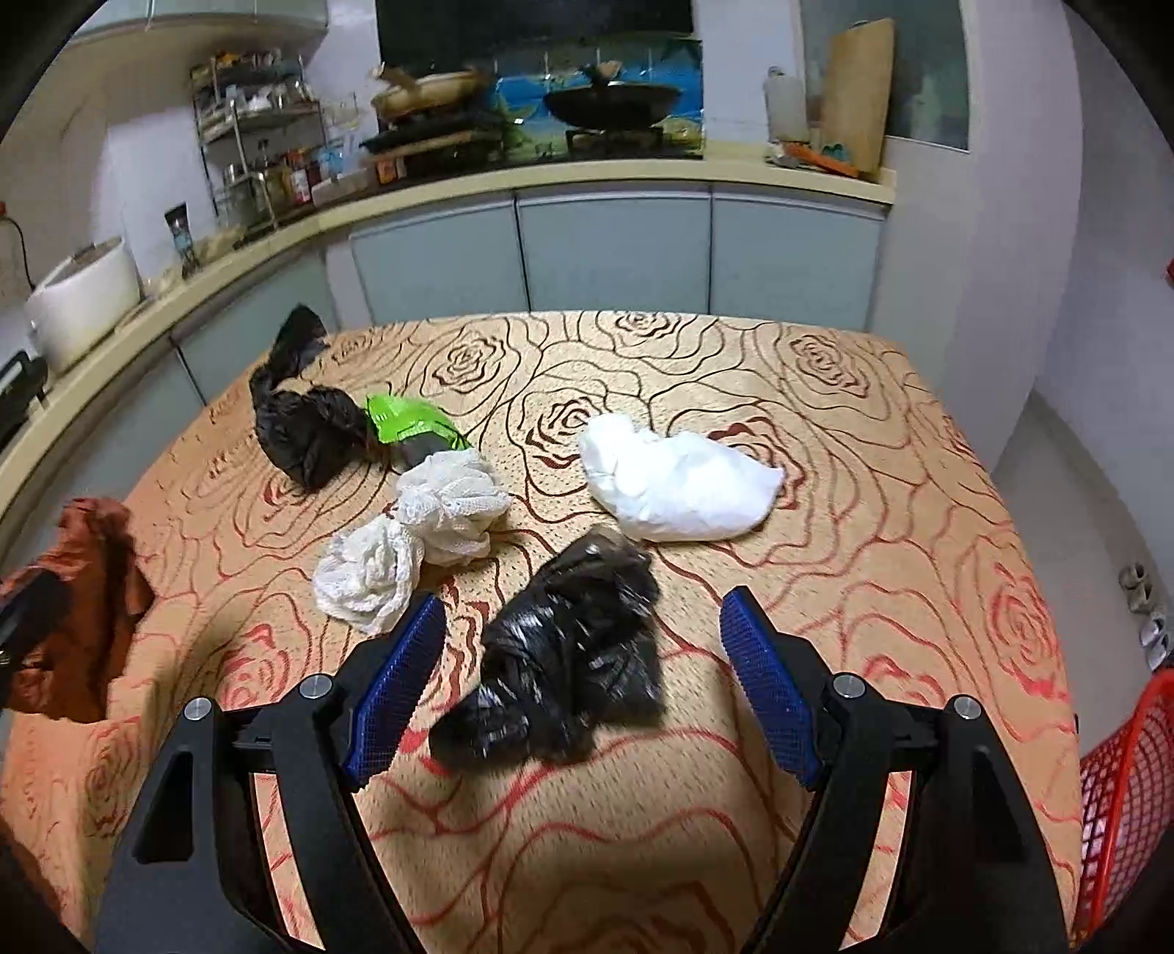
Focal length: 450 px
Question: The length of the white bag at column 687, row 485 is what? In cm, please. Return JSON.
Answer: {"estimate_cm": 8.1}

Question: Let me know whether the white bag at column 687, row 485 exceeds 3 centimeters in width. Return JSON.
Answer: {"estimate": true}

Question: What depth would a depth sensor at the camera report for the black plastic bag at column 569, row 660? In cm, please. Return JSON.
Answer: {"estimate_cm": 12.1}

